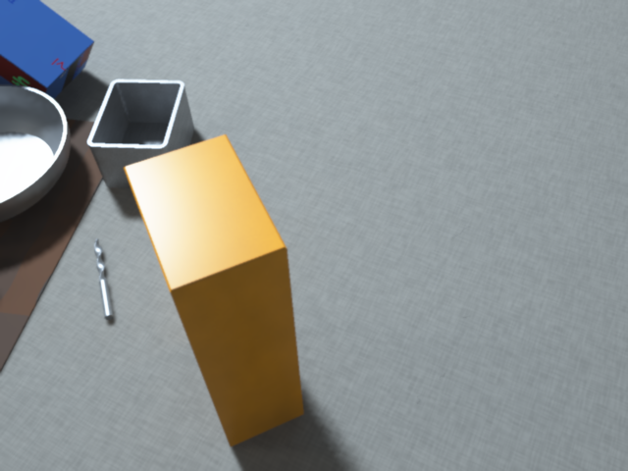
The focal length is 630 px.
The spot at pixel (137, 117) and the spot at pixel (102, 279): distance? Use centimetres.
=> approximately 16.1 cm
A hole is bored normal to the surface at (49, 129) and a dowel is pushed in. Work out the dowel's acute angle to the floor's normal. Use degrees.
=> approximately 44°
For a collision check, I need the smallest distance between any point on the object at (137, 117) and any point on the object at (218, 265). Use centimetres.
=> approximately 13.8 cm
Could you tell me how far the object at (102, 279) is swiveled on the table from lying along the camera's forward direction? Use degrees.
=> approximately 17°
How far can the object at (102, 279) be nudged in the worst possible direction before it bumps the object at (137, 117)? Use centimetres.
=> approximately 5.4 cm
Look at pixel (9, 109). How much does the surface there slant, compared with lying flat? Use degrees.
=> approximately 57°
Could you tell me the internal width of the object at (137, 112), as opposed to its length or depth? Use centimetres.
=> approximately 5.4 cm
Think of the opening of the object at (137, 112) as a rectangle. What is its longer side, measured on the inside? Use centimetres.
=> approximately 7.0 cm
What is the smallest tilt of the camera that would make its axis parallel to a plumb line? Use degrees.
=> approximately 37°
